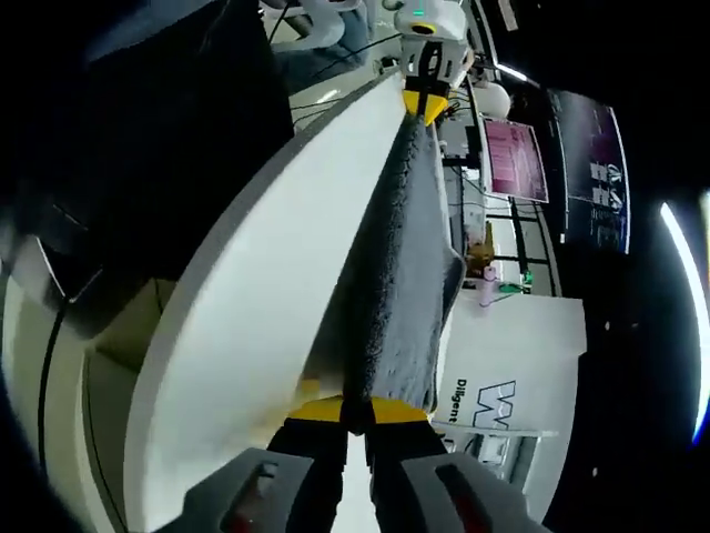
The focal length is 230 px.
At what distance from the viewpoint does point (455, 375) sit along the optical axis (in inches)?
95.80

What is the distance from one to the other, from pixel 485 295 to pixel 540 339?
972 mm

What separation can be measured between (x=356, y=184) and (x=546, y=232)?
4631 mm

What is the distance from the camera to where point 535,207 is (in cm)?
343.2

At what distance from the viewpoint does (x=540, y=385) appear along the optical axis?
75.28 inches

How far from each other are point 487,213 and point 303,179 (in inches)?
184.83

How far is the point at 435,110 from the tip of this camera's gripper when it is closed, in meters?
0.300

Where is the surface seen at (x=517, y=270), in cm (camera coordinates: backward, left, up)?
(-315.3, -259.7, 26.1)

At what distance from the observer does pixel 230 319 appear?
0.068 metres

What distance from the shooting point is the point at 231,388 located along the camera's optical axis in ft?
0.218

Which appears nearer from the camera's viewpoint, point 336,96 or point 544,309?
point 336,96

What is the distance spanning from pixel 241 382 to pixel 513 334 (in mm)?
2959

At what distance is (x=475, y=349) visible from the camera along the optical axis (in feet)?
8.020

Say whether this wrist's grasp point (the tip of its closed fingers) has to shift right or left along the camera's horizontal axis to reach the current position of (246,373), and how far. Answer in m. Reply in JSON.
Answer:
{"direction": "left", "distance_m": 0.051}

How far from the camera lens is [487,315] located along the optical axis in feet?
8.185

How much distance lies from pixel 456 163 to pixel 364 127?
0.819 metres

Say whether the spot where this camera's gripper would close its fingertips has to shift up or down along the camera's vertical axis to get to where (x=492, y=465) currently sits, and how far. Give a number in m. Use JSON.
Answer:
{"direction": "down", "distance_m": 1.552}

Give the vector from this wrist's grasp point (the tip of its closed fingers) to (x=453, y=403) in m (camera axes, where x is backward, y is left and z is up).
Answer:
(-2.167, -1.092, -1.291)

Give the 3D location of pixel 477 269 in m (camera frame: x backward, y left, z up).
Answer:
(-2.549, -1.444, 0.206)

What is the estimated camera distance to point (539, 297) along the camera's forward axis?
2.254 metres

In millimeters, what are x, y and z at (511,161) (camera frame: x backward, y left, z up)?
(-598, -539, 435)

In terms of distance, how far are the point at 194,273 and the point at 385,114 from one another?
0.660 feet

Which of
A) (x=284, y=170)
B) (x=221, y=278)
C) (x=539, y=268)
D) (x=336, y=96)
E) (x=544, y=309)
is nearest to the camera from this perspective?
(x=221, y=278)

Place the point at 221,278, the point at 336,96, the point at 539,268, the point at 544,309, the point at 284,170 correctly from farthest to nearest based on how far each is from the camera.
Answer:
the point at 539,268 > the point at 544,309 > the point at 336,96 > the point at 284,170 > the point at 221,278

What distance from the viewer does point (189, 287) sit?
2.50 inches

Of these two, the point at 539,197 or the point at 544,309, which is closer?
the point at 539,197

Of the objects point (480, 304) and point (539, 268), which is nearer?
point (480, 304)
